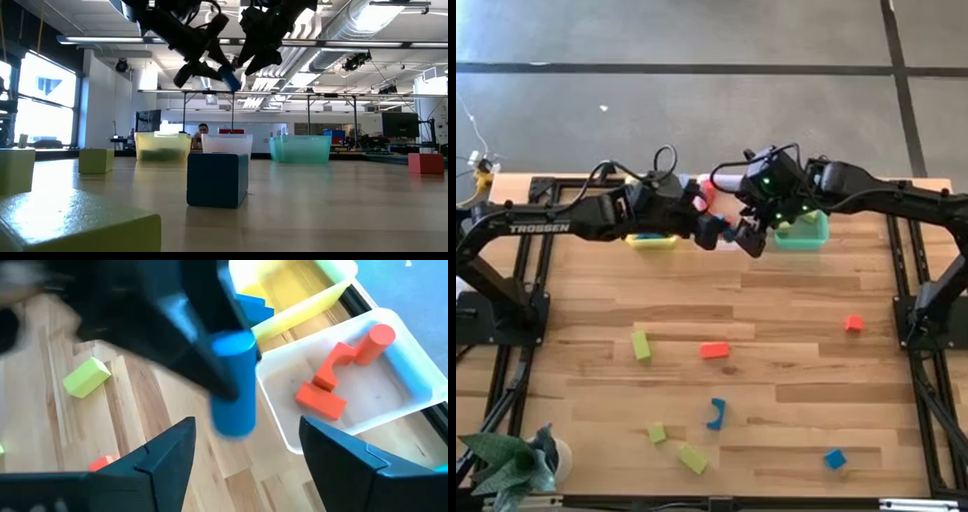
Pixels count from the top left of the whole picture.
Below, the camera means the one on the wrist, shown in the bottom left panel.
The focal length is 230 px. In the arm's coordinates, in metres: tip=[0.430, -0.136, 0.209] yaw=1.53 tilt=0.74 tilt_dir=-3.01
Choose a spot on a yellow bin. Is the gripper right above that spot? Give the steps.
Yellow bin: at (301, 291)
Where the gripper would land: (260, 456)
Error right in the picture ≈ 0.080 m
Error up in the picture ≈ 0.262 m
Picture right, in the arm's axes = (cos(yaw), sin(yaw)) = (cos(1.53), sin(1.53)) = (0.041, 0.999)
Picture up, in the arm's axes = (-sin(yaw), cos(yaw)) = (-0.999, 0.041)
Move = error right · picture right + error up · picture up = 0.080 · (0.041, 0.999) + 0.262 · (-0.999, 0.041) = (-0.258, 0.091) m
Goal = tip + move = (0.430, -0.136) + (-0.258, 0.091) = (0.172, -0.045) m
Distance to move = √((-0.258)² + 0.091²) = 0.274 m
Lined up (within 0.02 m)? 0.274 ≥ 0.02, so no
